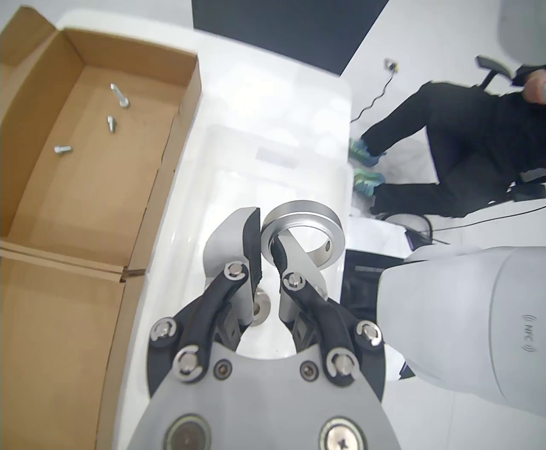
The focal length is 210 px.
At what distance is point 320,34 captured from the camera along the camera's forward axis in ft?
2.789

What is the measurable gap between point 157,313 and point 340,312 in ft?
0.913

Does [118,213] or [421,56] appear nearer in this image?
[118,213]

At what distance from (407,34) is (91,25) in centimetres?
254.7

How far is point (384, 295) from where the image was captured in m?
0.375

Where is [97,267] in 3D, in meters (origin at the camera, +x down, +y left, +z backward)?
(0.043, 0.184, -0.215)

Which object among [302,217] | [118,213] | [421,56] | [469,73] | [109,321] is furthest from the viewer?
[469,73]

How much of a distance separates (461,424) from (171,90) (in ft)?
7.161

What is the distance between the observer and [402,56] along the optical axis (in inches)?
63.52

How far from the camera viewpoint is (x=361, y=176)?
109.3 centimetres

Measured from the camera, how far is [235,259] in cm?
9.7

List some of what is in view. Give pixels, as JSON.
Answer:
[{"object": "metal ring", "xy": [303, 232]}]

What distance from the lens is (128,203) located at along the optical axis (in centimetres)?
29.5

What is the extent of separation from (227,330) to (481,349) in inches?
12.76

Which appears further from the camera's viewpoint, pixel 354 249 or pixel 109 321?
pixel 354 249

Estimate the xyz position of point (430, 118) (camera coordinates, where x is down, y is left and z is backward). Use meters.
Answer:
(-0.473, -0.705, -0.832)

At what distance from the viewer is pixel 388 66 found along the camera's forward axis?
1.543m

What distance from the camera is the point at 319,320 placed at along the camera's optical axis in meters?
0.075
